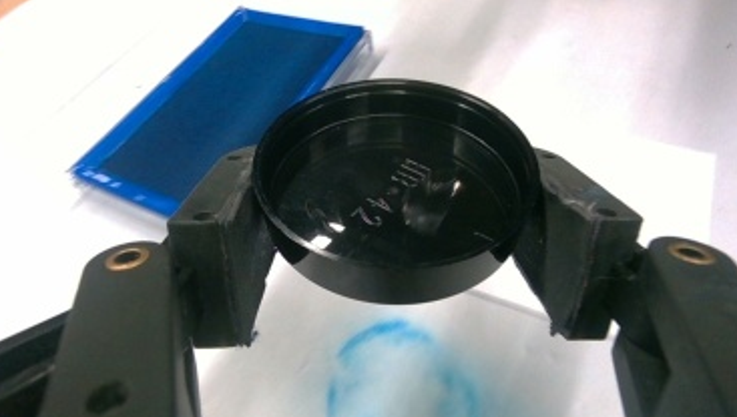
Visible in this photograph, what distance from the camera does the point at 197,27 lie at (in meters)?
0.281

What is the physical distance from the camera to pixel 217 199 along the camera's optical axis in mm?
72

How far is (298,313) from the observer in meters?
0.156

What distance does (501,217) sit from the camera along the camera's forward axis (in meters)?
0.082

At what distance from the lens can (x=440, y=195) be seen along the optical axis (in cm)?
8.6

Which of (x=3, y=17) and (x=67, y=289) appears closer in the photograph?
(x=67, y=289)

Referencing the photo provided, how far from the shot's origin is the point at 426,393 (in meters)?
0.134

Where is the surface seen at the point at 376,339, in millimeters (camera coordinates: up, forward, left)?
(-44, 146, -3)

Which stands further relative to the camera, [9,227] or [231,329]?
[9,227]

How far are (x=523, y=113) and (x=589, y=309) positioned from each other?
0.143 m

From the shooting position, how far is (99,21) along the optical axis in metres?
0.307

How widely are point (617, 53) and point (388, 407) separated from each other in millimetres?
191

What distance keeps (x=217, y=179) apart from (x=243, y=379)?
0.092 meters

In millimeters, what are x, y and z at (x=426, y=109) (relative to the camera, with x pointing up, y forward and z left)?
(21, 94, -12)

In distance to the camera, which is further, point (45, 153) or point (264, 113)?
point (45, 153)

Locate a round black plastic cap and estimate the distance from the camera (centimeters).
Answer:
[396,201], 8.6 centimeters

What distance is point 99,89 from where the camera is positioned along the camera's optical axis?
257 millimetres
